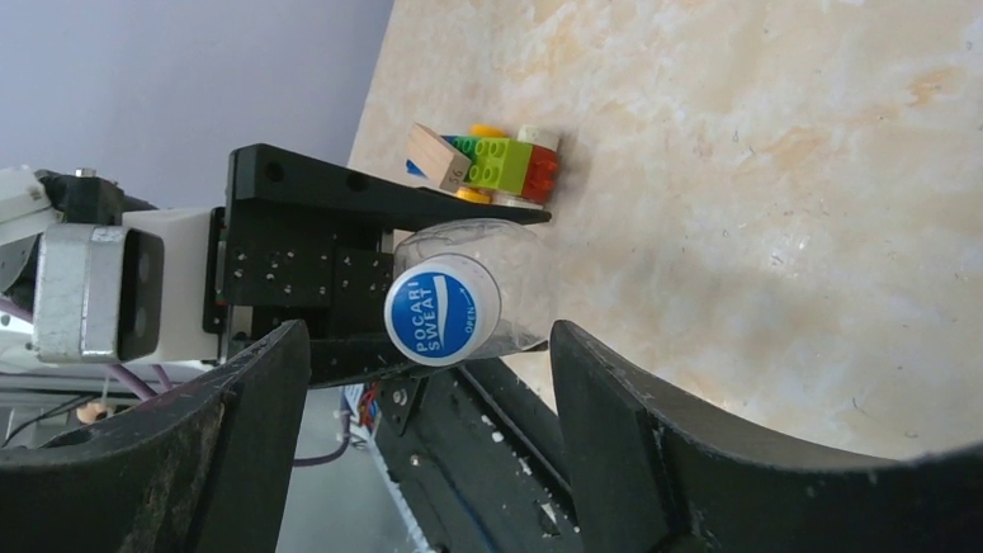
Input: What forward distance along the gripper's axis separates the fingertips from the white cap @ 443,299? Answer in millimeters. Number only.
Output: 7
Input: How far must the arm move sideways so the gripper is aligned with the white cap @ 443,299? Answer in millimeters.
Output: 3 to the right
